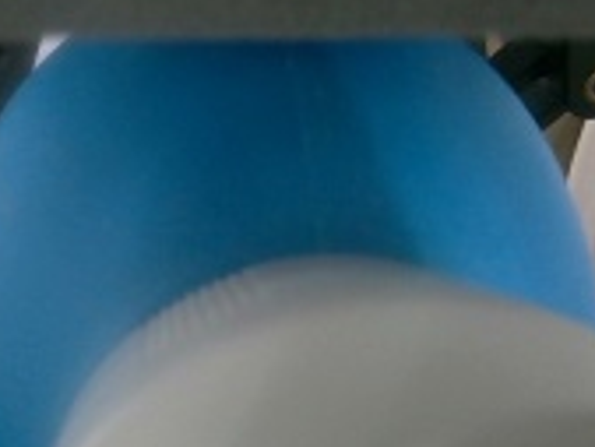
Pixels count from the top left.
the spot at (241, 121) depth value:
7.8cm
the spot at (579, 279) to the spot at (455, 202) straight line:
2.2cm
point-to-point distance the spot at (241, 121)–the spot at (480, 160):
2.7cm
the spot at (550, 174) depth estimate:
9.7cm
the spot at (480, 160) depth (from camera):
8.8cm
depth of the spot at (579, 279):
9.6cm
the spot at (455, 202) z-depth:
8.4cm
